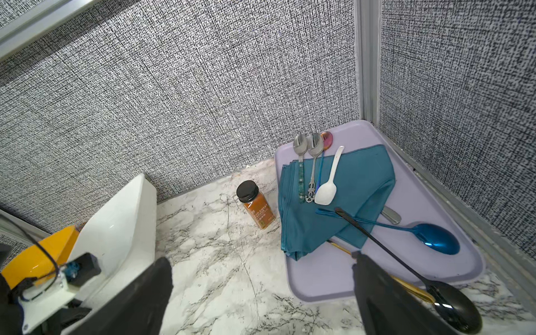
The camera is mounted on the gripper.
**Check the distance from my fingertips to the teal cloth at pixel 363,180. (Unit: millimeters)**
368mm.

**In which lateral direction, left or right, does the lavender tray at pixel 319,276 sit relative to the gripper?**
Right.

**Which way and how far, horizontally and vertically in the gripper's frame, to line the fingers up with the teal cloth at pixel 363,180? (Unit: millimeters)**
Right by 213mm, then down by 119mm.

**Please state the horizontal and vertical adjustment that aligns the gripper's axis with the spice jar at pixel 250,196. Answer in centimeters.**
Left by 2.4cm, then down by 12.9cm.

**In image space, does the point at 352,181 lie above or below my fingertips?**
Above.

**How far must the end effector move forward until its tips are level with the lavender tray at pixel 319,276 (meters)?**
0.141m.

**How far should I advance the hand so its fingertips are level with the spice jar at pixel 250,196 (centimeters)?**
23.6cm.

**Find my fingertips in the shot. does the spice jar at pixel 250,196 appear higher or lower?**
Higher.

